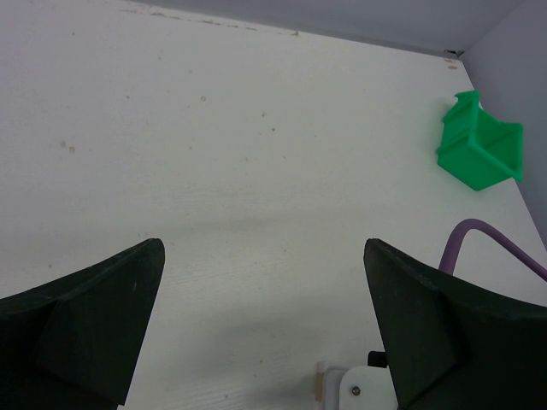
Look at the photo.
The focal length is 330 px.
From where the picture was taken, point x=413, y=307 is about 9.5 cm away.
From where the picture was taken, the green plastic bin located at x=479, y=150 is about 55.4 cm away.
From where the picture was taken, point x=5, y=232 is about 32.4 cm away.
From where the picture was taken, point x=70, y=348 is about 8.5 cm away.
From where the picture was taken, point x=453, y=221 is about 58.3 cm away.
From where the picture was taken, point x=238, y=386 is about 35.6 cm away.
